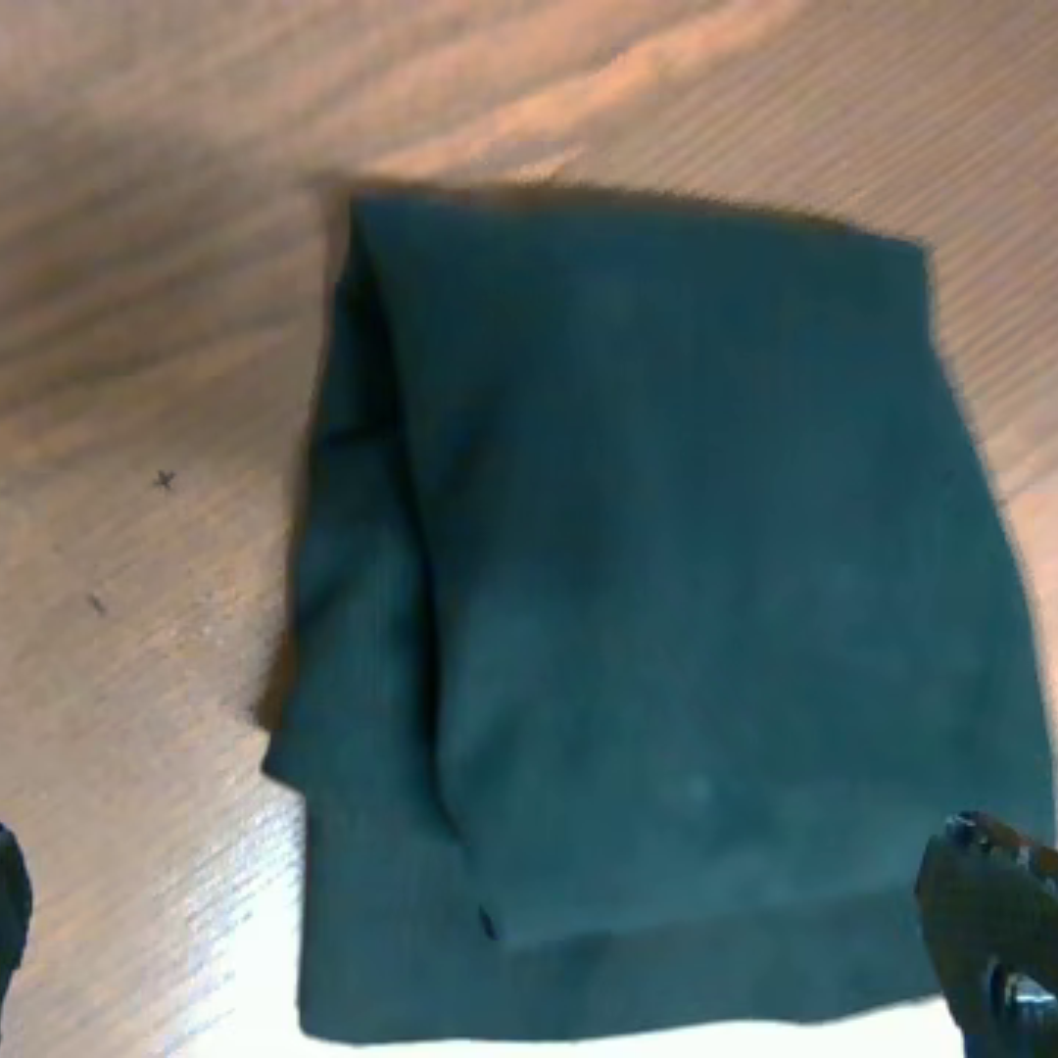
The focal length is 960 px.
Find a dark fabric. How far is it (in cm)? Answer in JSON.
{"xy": [662, 695], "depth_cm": 24.6}
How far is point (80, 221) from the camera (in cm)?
27.1
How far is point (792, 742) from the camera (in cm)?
25.3
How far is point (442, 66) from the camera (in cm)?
29.2
